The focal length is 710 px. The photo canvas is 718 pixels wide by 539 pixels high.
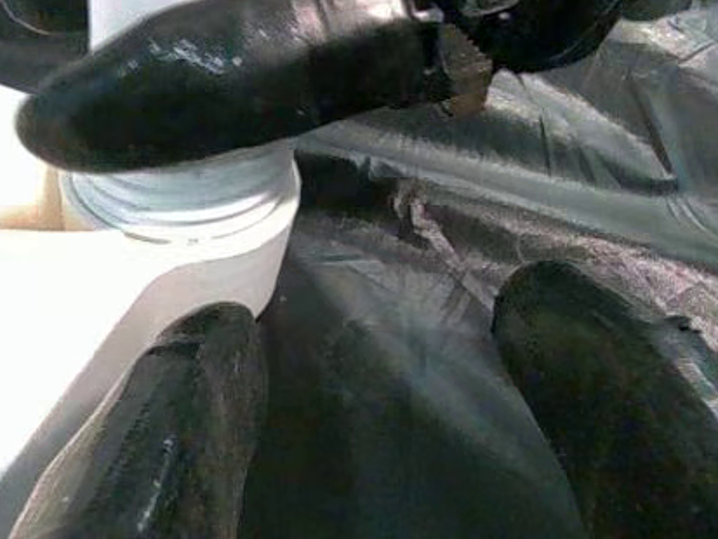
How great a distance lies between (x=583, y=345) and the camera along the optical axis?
82 mm

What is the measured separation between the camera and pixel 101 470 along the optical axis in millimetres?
62

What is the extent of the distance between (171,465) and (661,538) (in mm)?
46

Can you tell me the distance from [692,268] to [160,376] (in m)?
0.21

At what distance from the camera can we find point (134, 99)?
9.9 cm

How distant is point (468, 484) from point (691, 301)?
0.11 m

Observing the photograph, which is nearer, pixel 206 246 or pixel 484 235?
pixel 206 246

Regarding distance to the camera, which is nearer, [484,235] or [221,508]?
[221,508]

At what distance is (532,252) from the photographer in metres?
0.23

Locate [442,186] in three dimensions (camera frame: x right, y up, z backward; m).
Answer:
(0.028, 0.028, -0.242)

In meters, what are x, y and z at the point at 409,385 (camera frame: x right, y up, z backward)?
(0.013, -0.029, -0.182)

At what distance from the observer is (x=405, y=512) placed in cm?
15.7

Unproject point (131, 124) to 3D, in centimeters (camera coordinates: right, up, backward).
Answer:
(-3.3, 2.1, -10.1)

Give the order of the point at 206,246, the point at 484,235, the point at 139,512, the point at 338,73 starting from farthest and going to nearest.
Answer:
the point at 484,235, the point at 206,246, the point at 338,73, the point at 139,512

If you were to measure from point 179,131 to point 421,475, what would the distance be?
9.9 centimetres

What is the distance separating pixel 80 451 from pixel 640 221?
0.23 metres

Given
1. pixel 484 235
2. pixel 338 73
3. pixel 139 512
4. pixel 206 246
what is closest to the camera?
pixel 139 512

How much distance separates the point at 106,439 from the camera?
0.07 metres

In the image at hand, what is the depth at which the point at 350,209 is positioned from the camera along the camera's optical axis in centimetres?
22.6

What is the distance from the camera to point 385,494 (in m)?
0.16

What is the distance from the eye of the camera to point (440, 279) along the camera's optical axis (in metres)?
0.21

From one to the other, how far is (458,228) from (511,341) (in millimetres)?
131

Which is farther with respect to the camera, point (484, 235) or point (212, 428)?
point (484, 235)
